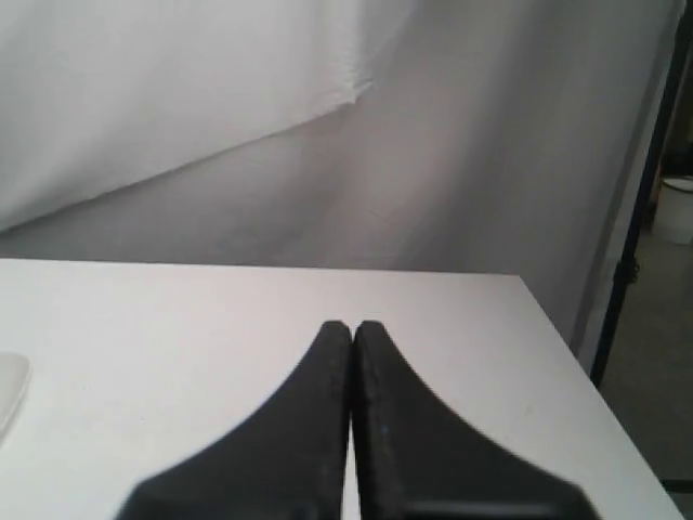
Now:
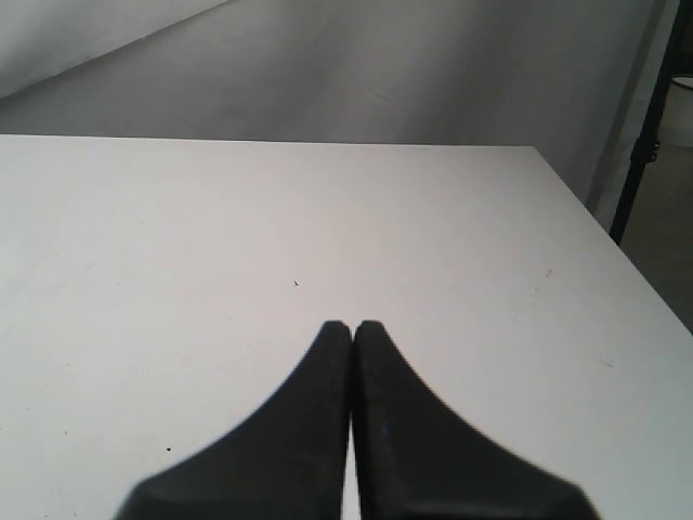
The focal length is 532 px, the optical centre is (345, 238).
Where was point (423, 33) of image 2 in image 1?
[420, 166]
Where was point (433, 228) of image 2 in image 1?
[426, 361]
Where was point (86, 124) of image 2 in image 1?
[115, 240]
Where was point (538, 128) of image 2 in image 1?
[527, 248]
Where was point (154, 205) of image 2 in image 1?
[178, 335]
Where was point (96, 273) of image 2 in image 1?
[127, 406]
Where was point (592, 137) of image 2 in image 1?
[578, 257]
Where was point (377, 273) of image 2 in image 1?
hidden
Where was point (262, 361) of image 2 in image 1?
hidden
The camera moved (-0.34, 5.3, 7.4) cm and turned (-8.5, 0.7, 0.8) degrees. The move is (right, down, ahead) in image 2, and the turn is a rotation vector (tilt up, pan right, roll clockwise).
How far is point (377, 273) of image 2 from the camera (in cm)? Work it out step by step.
In image 1: hidden, so can't triangulate
Depth by eye ≈ 44.3 cm
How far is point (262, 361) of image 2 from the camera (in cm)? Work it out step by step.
In image 1: hidden, so can't triangulate
Depth by eye ≈ 35.8 cm
